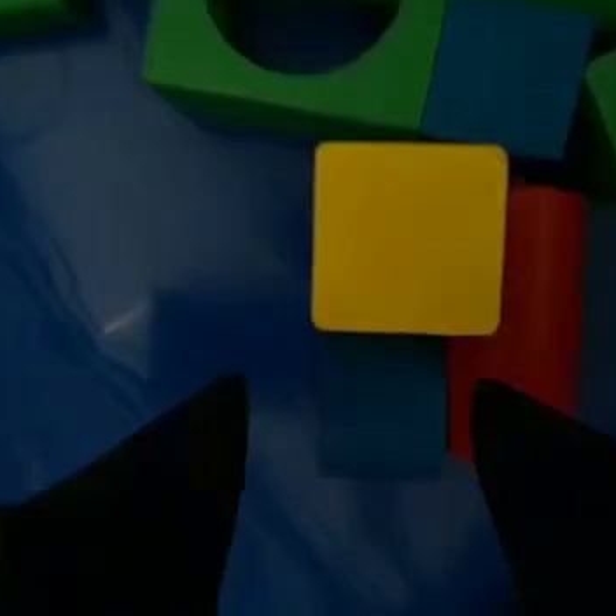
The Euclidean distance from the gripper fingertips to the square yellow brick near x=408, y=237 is 34 millimetres.
